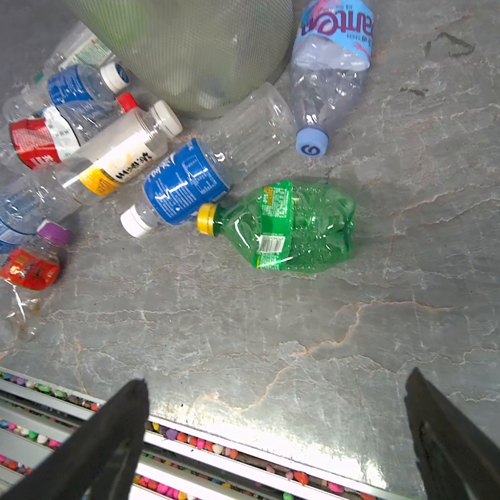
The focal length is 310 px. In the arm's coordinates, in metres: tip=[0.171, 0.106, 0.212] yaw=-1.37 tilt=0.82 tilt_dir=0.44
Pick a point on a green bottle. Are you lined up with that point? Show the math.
Green bottle: pixel (289, 224)
Where the gripper would land if it went straight down: (329, 353)
Offset right in the image ≈ -0.028 m
Offset up in the image ≈ 0.111 m
Image right, in the arm's axes = (cos(yaw), sin(yaw)) = (cos(-1.37), sin(-1.37)) = (0.199, -0.980)
Image up, in the arm's axes = (-sin(yaw), cos(yaw)) = (0.980, 0.199)
Move = offset right × image right + offset up × image up = -0.028 × (0.199, -0.980) + 0.111 × (0.980, 0.199) = (0.103, 0.050) m
Target = tip + move = (0.171, 0.106) + (0.103, 0.050) = (0.274, 0.156) m
Distance to move = √(0.103² + 0.050²) = 0.114 m
Lined up (within 0.02 m)? 0.114 ≥ 0.02, so no
